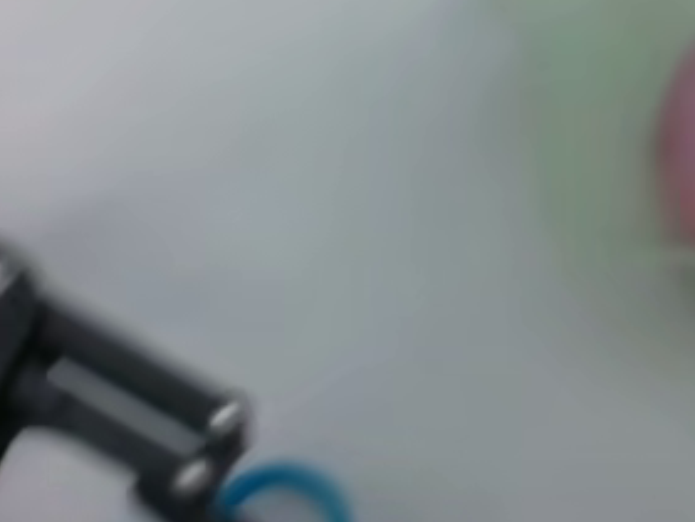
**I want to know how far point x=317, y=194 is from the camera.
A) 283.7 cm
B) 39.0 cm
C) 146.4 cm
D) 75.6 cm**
B)

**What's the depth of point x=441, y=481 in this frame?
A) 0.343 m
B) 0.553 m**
A)

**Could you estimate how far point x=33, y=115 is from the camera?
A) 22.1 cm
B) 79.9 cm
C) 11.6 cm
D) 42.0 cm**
D)

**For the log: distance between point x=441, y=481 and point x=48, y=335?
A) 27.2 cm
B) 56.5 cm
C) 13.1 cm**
C)

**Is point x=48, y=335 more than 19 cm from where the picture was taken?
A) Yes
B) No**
A)

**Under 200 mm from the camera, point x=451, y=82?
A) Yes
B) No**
B)

